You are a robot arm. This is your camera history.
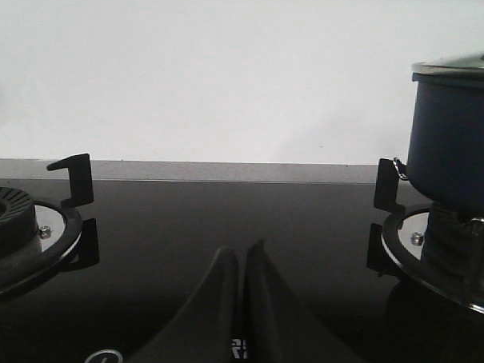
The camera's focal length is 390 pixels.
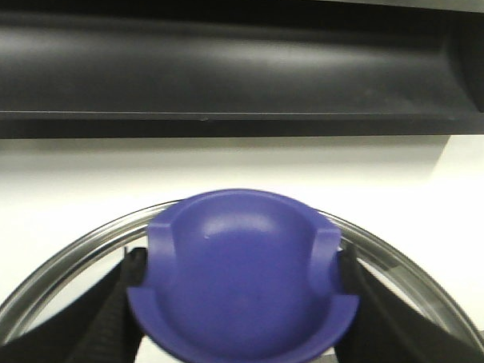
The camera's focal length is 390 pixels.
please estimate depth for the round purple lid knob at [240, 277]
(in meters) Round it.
0.11 m
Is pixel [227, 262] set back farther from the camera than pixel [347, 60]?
no
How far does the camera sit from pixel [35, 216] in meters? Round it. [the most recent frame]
0.39 m
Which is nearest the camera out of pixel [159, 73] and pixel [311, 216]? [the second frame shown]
pixel [311, 216]
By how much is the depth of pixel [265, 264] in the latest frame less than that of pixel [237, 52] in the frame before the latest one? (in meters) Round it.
0.40 m
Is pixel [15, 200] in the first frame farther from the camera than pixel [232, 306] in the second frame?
yes
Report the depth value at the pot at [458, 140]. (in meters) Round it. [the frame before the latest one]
0.24 m
